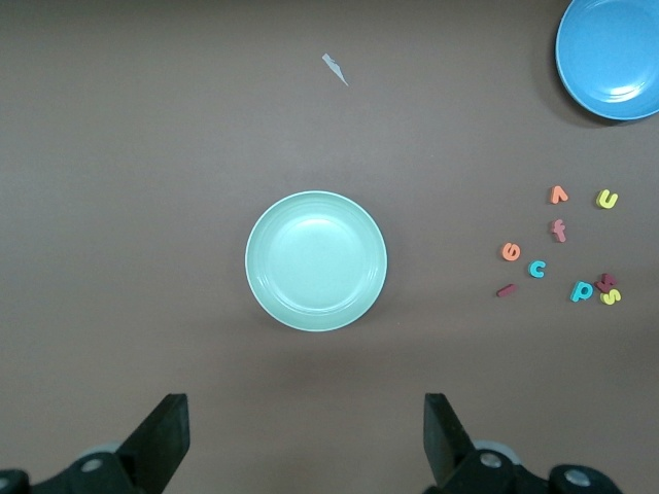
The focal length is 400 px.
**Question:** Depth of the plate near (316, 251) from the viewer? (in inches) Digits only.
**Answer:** 22.5

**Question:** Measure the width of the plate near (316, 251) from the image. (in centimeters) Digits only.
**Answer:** 19.7

